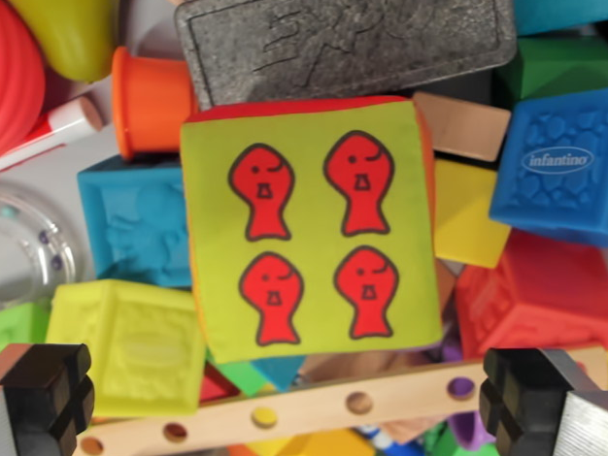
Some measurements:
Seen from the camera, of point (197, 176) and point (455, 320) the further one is point (455, 320).
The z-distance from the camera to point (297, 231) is fifteen centimetres.
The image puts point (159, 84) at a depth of twenty-one centimetres.
